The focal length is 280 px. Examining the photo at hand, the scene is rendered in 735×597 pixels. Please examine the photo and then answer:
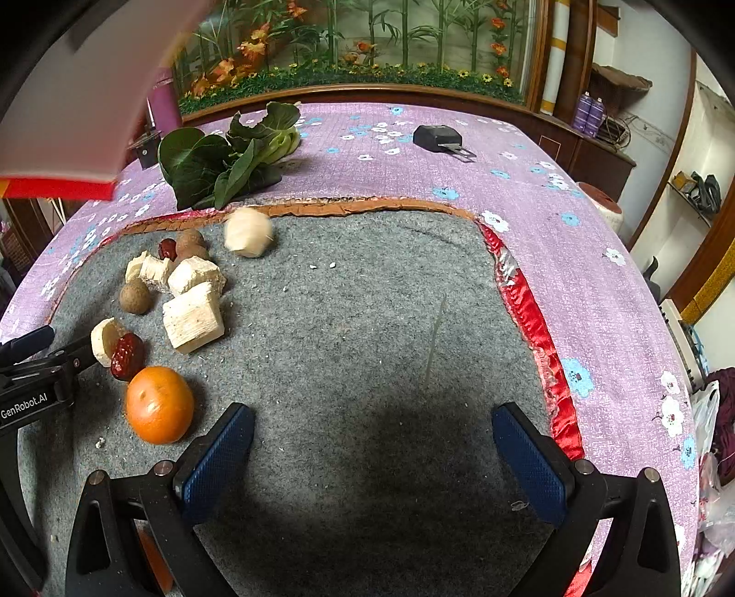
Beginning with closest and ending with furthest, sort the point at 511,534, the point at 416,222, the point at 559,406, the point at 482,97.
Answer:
the point at 511,534 < the point at 559,406 < the point at 416,222 < the point at 482,97

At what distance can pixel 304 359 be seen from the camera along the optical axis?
0.418ft

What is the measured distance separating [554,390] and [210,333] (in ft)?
0.549

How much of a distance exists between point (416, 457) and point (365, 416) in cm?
2.7

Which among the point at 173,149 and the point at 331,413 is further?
the point at 173,149

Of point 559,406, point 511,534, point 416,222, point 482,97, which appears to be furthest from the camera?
point 482,97

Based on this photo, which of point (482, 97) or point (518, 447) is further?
point (482, 97)

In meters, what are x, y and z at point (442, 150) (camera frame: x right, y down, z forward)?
(0.088, -0.218, 0.292)

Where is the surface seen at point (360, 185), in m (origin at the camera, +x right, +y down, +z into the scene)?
(-0.009, -0.124, 0.226)

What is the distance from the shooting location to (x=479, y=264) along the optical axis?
0.158 metres

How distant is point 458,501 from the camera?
0.090 m

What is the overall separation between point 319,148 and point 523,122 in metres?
1.190

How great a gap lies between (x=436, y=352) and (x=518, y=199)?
20.5 centimetres

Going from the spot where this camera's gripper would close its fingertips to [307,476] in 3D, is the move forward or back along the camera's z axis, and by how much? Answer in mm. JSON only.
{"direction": "back", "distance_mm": 33}

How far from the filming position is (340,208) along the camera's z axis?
0.598 feet

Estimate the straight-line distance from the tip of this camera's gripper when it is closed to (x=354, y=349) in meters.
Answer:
0.027

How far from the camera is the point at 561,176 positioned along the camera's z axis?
26.8cm

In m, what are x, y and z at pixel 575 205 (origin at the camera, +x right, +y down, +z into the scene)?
(0.223, -0.133, 0.227)

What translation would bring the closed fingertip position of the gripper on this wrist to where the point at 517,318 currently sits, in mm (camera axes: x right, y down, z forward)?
(77, -41, 7)

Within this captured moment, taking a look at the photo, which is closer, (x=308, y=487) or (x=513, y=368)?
(x=308, y=487)

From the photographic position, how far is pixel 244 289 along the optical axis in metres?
0.153

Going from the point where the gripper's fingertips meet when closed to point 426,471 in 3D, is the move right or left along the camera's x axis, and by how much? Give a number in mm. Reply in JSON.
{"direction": "right", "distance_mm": 20}

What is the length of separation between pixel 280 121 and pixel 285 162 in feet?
0.244

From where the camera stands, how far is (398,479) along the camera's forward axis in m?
0.097

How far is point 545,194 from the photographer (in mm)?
238

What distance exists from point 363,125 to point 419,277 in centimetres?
36.1

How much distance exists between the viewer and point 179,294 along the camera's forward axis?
0.411 ft
